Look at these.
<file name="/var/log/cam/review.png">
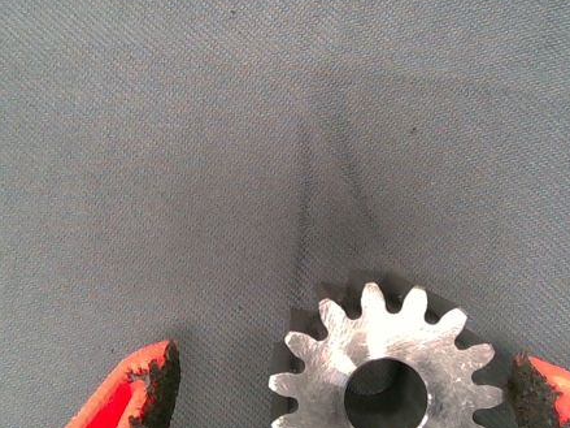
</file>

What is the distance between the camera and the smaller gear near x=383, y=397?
4.3 in
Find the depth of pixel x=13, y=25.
4.6 in
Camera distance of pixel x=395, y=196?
4.5 in
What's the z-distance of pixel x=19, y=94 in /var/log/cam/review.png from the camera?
4.6 in
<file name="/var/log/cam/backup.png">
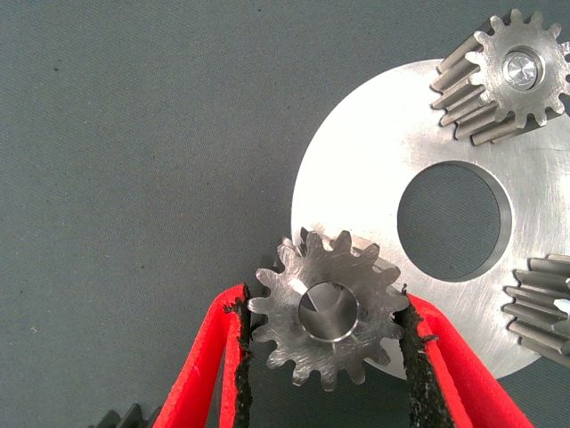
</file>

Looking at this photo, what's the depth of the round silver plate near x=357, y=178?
5.7 in
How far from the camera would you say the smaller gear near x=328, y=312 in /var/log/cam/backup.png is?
3.7 in
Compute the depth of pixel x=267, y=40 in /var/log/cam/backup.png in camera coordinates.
5.9 in
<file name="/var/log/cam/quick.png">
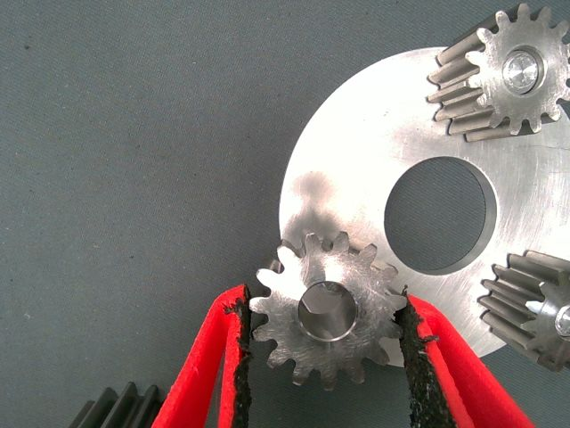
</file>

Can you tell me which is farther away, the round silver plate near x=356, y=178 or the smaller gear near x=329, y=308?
the round silver plate
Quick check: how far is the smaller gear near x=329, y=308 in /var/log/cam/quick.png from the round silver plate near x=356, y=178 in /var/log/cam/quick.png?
2.6 in
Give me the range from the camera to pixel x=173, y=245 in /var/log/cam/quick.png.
5.8 in
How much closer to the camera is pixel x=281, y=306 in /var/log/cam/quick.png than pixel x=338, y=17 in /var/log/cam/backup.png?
2.5 in
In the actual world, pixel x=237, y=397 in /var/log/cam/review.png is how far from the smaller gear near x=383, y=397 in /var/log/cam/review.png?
1.3 in
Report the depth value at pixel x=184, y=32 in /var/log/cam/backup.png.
5.8 in
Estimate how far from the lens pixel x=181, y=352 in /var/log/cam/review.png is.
4.5 in
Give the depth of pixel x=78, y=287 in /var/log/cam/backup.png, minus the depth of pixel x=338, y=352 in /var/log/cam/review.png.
2.1 in
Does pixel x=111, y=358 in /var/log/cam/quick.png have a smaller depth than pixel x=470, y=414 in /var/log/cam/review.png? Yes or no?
no
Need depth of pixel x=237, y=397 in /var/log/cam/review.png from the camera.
4.5 in
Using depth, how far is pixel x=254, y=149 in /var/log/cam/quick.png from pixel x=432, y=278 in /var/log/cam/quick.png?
3.7 in
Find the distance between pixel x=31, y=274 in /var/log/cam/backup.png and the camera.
5.5 in
